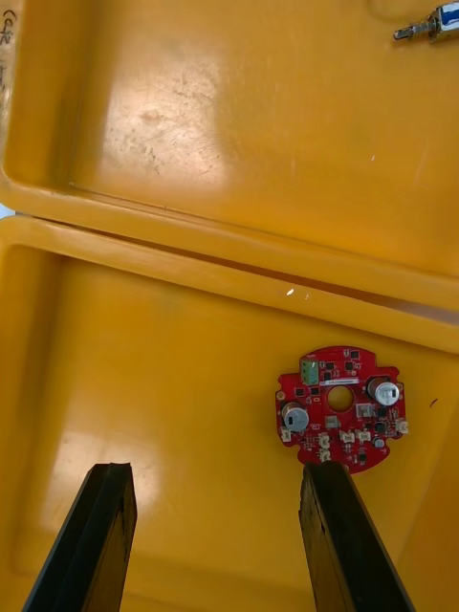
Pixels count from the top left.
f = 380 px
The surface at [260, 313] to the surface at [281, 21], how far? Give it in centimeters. 18.7 centimeters.
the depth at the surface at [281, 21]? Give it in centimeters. 23.3 centimeters.
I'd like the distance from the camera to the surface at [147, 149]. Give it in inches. 9.8 inches.
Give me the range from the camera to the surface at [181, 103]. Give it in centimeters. 24.3 centimeters.
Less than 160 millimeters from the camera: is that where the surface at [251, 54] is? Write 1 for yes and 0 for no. 0
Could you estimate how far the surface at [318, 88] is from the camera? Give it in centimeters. 24.0 centimeters.
